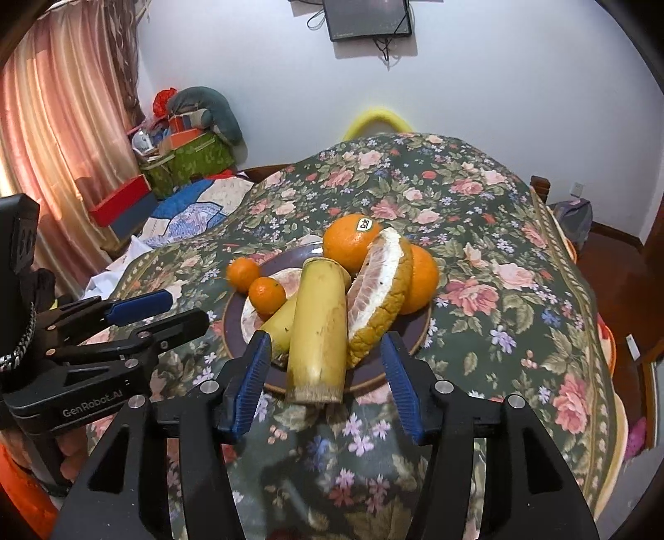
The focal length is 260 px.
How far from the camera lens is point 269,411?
178mm

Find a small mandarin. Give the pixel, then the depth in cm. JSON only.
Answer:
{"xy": [268, 295], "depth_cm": 21.1}

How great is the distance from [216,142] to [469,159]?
1.511 meters

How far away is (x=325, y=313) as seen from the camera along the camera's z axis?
0.529 feet

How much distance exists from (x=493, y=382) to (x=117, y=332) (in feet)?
1.470

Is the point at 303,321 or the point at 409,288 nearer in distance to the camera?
the point at 303,321

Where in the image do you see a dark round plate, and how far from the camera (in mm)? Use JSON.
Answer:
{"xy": [415, 328], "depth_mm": 194}

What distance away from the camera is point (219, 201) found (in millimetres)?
874

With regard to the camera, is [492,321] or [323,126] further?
[323,126]

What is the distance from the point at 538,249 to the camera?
0.273 metres

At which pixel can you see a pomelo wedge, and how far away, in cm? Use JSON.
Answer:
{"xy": [382, 291], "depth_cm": 16.8}

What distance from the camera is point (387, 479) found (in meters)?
0.122

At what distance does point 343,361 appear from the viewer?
148 mm

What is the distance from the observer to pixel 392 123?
1.129m

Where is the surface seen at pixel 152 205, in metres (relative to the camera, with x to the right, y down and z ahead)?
(-0.758, -0.308, 0.920)

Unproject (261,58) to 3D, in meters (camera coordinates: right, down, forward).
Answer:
(-0.358, -1.232, 1.035)

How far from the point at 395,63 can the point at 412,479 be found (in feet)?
4.688

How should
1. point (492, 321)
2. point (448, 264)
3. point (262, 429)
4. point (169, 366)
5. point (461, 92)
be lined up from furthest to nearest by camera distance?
1. point (461, 92)
2. point (448, 264)
3. point (169, 366)
4. point (492, 321)
5. point (262, 429)

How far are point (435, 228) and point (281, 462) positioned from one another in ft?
1.034

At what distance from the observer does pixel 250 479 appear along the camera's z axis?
13.4cm
